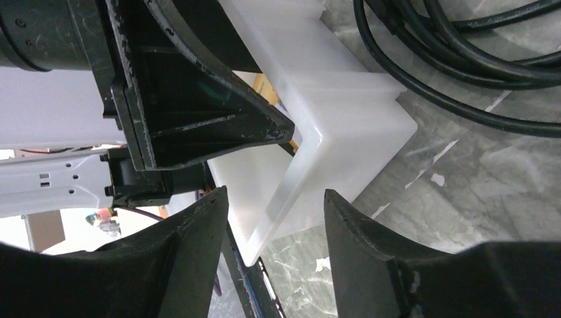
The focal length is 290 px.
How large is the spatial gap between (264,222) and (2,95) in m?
0.662

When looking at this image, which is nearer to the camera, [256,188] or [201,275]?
[201,275]

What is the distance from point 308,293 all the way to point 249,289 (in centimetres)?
15.0

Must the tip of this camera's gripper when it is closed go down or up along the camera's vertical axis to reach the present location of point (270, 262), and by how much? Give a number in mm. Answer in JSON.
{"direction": "down", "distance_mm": 107}

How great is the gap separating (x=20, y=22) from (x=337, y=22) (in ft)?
0.566

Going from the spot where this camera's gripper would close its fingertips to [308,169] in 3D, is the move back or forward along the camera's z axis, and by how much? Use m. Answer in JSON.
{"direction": "back", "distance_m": 0.028}

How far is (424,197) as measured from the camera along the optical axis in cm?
16.1

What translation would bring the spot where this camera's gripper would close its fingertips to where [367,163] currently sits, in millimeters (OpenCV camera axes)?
(51, -16, 9)

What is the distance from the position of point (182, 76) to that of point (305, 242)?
195 millimetres

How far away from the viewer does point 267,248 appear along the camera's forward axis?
1.131 feet

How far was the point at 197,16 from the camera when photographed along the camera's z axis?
0.630 feet

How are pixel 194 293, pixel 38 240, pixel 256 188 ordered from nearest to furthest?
pixel 194 293 < pixel 256 188 < pixel 38 240

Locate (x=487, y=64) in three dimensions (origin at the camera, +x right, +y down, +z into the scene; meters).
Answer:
(0.081, -0.037, 0.114)

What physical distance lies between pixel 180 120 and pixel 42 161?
0.321 meters

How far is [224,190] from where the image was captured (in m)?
0.141

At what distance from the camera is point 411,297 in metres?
0.053

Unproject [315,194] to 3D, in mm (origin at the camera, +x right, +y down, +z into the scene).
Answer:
(16, 20, 154)

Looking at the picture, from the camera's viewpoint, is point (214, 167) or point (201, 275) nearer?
point (201, 275)

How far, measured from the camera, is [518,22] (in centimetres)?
11.5

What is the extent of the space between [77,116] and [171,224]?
0.682m

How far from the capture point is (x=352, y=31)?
0.189 metres

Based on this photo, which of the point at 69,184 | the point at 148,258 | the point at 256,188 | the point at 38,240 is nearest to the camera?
the point at 148,258

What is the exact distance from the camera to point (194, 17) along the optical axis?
0.191m

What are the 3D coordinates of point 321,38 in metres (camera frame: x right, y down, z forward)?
(0.023, -0.077, 0.184)

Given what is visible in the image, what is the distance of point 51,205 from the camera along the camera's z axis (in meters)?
0.345

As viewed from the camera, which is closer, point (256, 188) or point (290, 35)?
point (290, 35)

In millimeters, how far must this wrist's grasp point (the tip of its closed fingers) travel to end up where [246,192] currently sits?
69
